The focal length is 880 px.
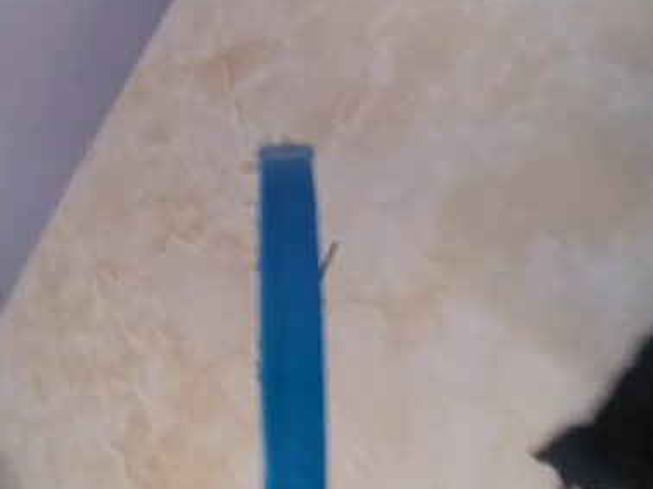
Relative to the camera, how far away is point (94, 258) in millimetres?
487

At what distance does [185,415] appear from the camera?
0.39m

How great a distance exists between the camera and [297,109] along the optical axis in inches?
15.76

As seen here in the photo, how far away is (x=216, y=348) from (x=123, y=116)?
19.0 centimetres

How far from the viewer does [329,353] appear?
1.113ft

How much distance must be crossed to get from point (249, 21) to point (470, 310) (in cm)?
22.4

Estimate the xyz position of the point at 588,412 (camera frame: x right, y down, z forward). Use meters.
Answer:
(0.079, 0.050, 0.259)

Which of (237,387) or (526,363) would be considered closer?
(526,363)

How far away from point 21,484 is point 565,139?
0.35 m

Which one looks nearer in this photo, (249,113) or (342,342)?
(342,342)

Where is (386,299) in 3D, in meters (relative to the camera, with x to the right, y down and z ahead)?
(0.022, 0.021, 0.328)

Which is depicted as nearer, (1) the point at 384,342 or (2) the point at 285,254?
(2) the point at 285,254

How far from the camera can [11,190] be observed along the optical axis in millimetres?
553

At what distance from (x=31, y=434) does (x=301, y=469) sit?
415 millimetres

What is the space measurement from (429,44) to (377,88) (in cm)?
2.9

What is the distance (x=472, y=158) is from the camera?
32.1cm

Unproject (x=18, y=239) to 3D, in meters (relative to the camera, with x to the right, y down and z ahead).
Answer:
(-0.207, -0.003, 0.571)

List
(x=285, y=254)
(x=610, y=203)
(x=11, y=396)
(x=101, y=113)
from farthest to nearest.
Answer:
(x=101, y=113) > (x=11, y=396) > (x=610, y=203) > (x=285, y=254)

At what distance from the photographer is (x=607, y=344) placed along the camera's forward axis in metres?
0.26

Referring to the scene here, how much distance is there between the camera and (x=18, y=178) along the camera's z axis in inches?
21.71

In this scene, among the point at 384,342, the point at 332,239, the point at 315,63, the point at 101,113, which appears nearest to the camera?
the point at 384,342

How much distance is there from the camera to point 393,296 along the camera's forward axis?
1.070 feet

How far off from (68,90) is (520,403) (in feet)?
1.25
